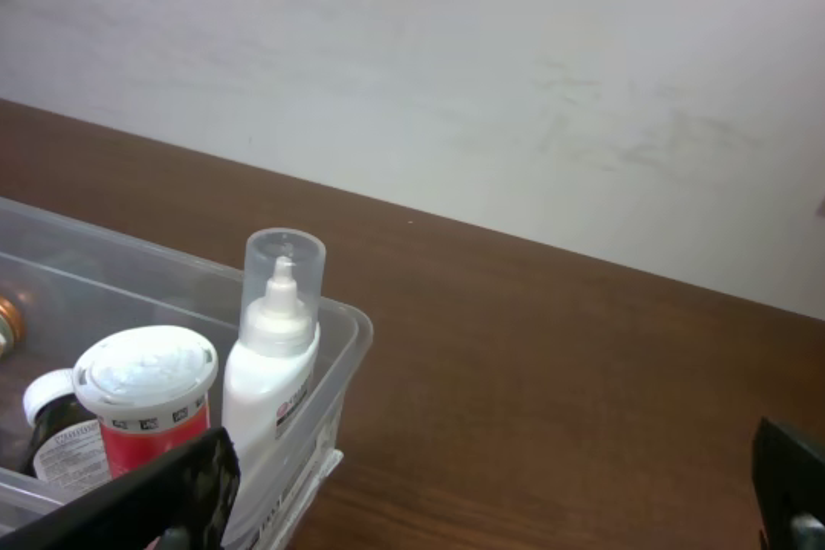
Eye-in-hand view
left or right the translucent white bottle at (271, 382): left
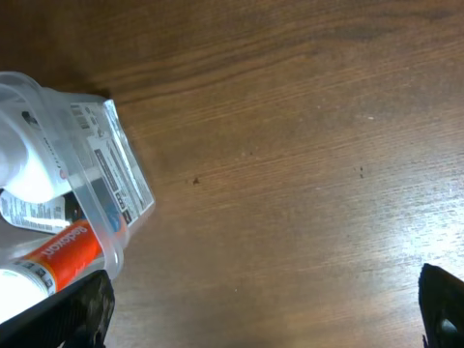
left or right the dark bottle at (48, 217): left
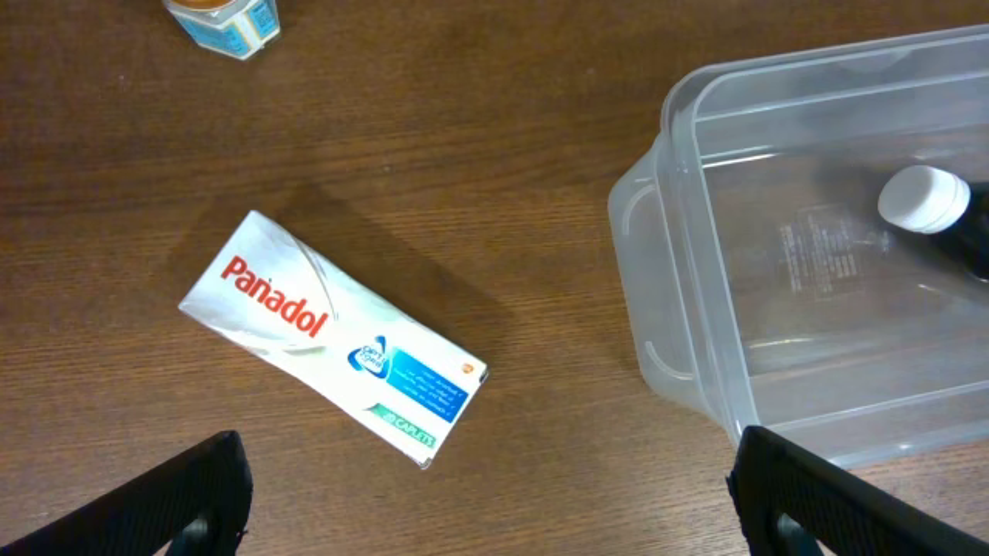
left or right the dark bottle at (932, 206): right
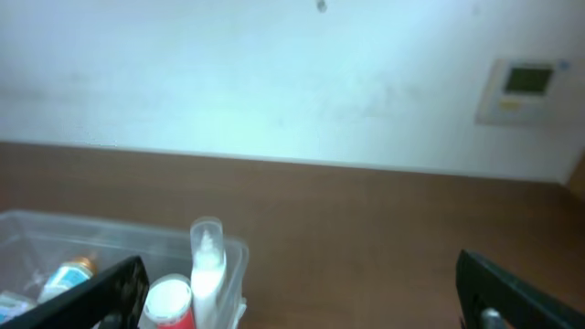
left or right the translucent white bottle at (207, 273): left
